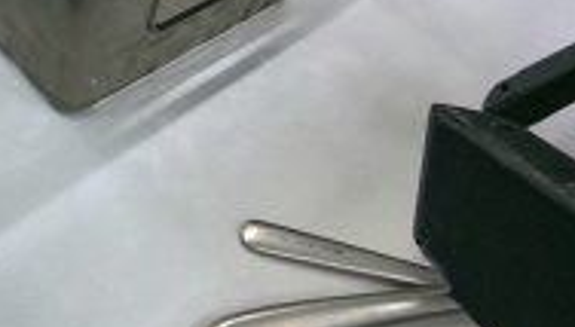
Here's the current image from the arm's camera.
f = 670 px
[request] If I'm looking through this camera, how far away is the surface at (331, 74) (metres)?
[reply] 0.325 m
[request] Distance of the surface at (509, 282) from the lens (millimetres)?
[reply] 88 mm
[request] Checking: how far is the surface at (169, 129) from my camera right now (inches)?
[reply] 10.6 in
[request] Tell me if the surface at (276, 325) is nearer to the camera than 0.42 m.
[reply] Yes
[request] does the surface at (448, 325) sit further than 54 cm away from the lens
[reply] No
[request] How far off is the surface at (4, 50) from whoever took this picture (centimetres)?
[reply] 25.6 cm
